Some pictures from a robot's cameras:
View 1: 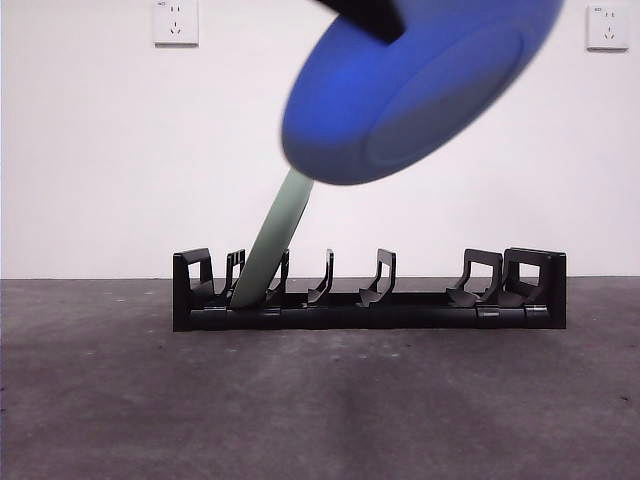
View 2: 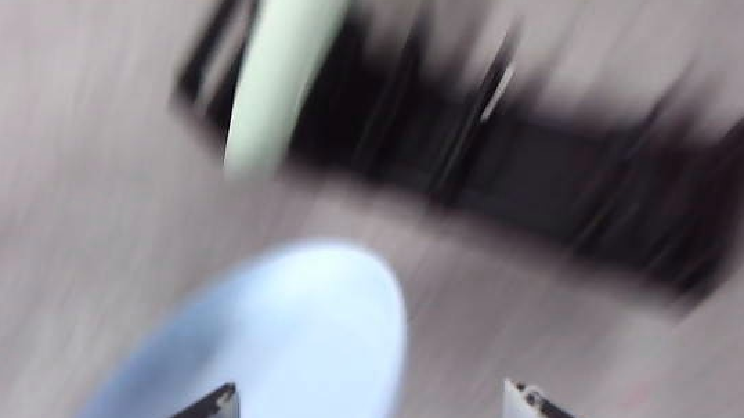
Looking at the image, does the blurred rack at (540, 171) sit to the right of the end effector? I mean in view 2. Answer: Yes.
